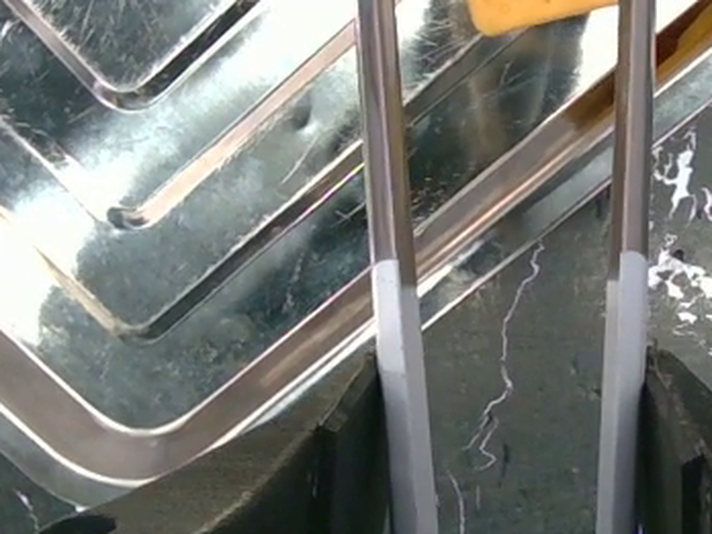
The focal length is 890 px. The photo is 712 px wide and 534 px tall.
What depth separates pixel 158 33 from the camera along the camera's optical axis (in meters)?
0.227

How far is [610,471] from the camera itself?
0.128 metres

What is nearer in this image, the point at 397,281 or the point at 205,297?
the point at 397,281

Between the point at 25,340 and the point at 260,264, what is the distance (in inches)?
2.64

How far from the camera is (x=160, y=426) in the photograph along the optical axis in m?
0.258

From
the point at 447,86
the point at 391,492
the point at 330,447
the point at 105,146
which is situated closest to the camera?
the point at 330,447

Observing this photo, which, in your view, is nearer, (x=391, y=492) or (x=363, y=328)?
(x=391, y=492)

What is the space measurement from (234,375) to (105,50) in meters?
0.088

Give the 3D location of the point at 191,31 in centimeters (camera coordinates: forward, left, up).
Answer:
(22.5, 3.8, 5.6)

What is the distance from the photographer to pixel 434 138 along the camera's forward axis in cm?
22.0

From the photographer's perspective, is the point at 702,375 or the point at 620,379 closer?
the point at 620,379

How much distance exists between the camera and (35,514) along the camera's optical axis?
278 mm

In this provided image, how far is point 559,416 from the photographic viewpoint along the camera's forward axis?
0.779ft

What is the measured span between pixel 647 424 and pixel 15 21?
18.1 centimetres

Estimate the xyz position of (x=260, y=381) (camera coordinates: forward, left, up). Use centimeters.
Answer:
(24.7, 2.4, -3.0)

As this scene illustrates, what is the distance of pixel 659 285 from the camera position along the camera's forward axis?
22.1 centimetres

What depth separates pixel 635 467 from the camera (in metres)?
0.127

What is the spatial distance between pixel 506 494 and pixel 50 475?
0.400 ft

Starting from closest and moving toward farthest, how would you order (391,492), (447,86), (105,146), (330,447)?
(330,447) < (391,492) < (447,86) < (105,146)

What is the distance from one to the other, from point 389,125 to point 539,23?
8.0cm

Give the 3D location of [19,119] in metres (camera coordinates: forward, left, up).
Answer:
(0.240, 0.080, 0.036)

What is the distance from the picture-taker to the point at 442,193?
0.733ft

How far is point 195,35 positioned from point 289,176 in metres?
0.040
